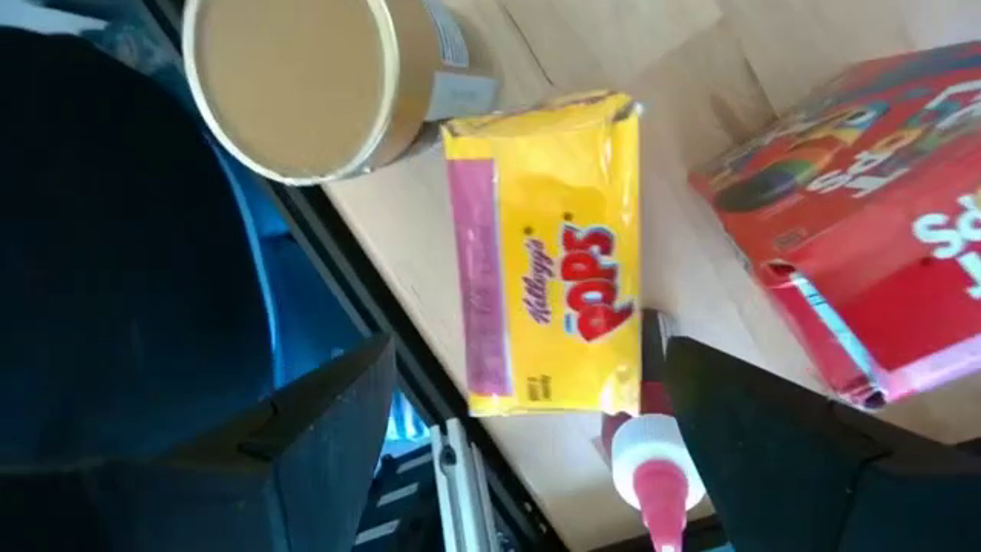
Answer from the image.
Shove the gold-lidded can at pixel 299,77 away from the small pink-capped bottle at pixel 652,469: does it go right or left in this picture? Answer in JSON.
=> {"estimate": "left"}
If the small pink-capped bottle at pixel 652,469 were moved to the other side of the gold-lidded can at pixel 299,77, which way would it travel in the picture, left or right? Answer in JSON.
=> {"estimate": "left"}
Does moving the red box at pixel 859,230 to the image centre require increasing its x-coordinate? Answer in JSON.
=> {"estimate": "no"}
